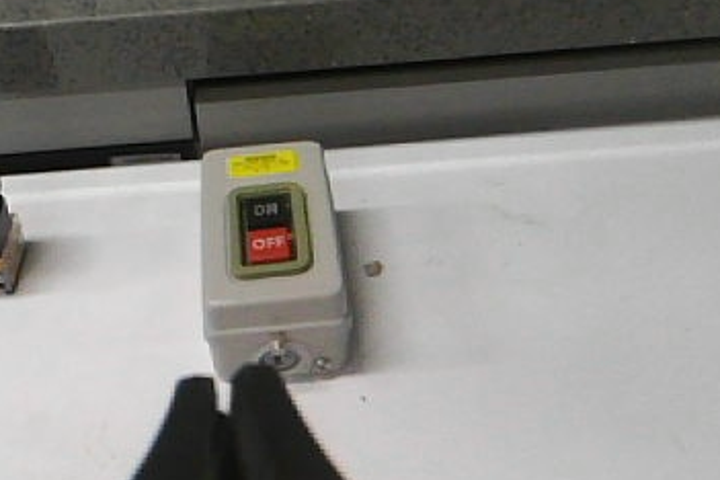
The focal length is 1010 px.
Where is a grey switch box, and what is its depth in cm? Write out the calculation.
Location: (273, 269)
Edges: (201, 263), (339, 258)
Apparent span = √((339 − 201)² + (263 − 258)²) = 138 px
Physical span ≈ 5.6 cm
Depth = focal length × physical span / apparent span = 1010 × 5.6 / 138 = 41.0 cm
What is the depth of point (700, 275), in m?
0.44
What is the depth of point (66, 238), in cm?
50.4
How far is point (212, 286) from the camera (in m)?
0.40
